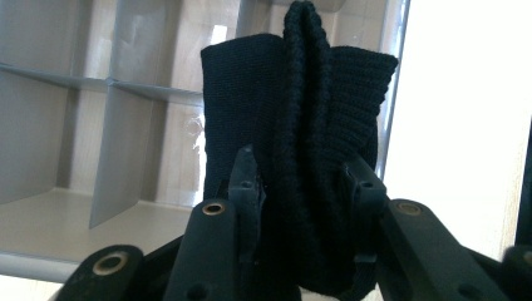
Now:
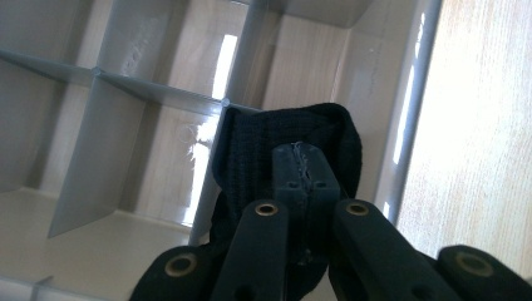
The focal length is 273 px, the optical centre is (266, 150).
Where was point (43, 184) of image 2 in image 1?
[72, 184]
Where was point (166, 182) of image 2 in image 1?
[180, 172]
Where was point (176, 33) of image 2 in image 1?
[173, 32]
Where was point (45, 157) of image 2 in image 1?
[70, 159]
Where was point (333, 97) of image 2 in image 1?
hidden
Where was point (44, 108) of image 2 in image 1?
[62, 115]
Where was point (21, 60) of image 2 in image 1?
[40, 75]
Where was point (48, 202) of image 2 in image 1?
[79, 199]
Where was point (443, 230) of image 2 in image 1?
[433, 192]
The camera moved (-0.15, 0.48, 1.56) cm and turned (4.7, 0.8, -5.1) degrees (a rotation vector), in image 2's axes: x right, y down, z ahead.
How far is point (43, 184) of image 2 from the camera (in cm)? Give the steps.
In image 1: (72, 184)
Lens distortion: small
With the camera's turn undone = (72, 184) rotated by (-4.7, -0.8, 5.1) degrees = (61, 189)
Disparity in x = 61 - 43 = 18 px
Pixels from centre = 61 - 266 = -205 px
Depth = (focal length * move right - pixels from centre * move ahead) / disparity = (273 * (-0.15) - (-205) * 1.56) / 18 = (-40.95 - (-319.8)) / 18 = 278.85 / 18 = 15.5 cm
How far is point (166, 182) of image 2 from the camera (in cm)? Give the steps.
In image 1: (180, 172)
Lens distortion: small
With the camera's turn undone = (180, 172) rotated by (-4.7, -0.8, 5.1) degrees = (172, 187)
Disparity in x = 172 - 166 = 6 px, too small to triangulate
Estimated depth: about 16.5 cm
